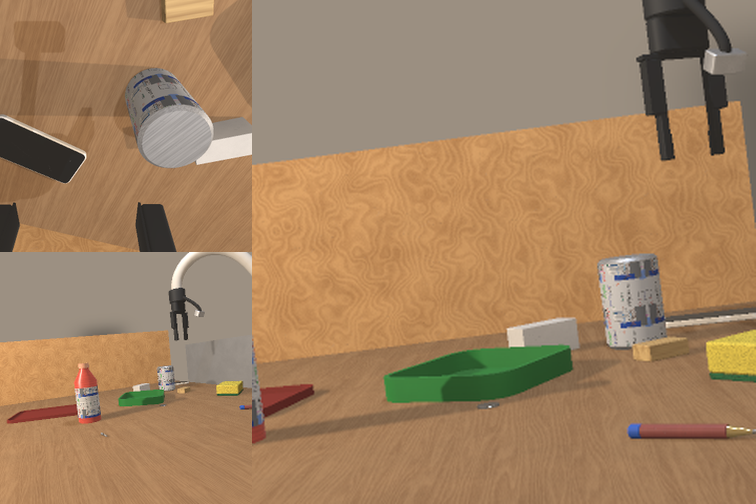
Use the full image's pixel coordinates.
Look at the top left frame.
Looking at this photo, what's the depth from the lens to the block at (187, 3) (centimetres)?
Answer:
26.9
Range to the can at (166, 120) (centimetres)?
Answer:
23.6
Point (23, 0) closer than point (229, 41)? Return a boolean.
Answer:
True
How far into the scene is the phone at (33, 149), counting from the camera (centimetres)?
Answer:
35.8
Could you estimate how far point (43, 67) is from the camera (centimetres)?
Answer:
30.4
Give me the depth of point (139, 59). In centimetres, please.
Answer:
31.4
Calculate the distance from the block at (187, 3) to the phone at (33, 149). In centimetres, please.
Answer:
27.7
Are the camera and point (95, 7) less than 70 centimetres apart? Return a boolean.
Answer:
True
